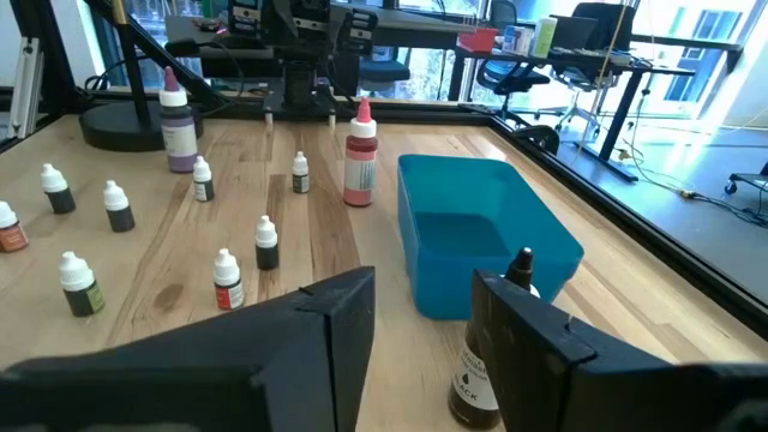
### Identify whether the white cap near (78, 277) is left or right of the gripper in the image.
left

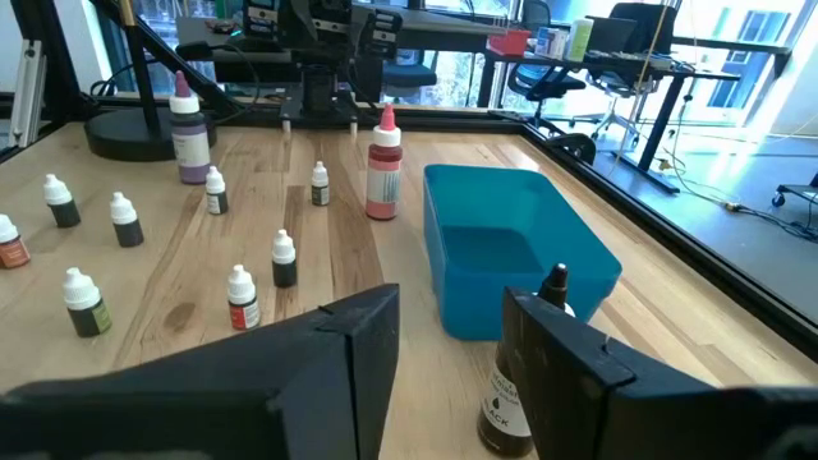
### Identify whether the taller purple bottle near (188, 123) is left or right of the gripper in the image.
left

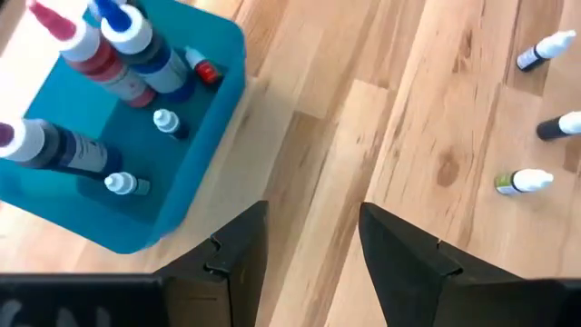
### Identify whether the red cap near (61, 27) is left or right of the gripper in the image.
left

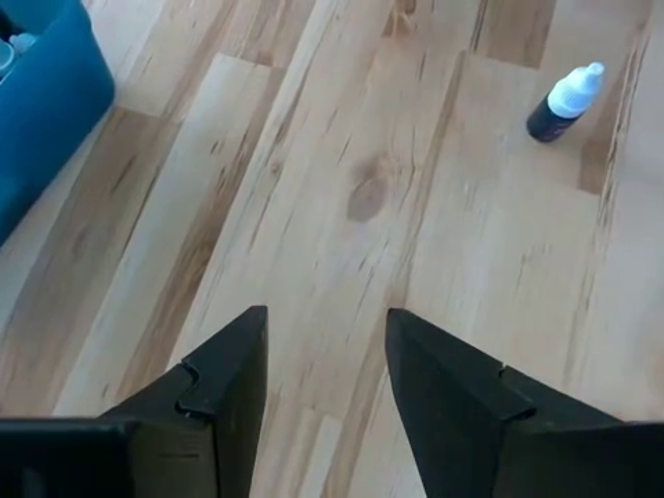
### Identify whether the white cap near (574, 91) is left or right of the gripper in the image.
right

